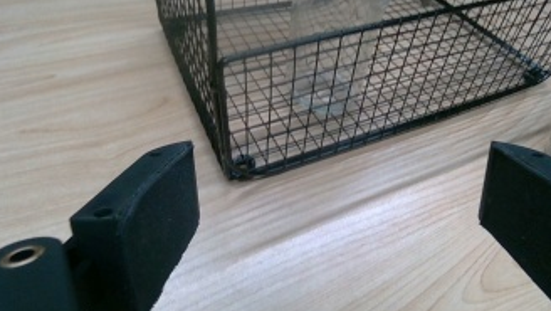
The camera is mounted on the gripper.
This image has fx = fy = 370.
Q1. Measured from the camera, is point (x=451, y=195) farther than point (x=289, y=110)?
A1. Nope

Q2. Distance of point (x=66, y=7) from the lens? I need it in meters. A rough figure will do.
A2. 0.37 m

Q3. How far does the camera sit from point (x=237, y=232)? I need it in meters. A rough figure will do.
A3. 0.22 m

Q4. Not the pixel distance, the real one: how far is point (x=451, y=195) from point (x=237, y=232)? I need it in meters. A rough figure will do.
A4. 0.15 m

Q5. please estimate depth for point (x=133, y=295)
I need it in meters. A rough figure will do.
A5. 0.07 m

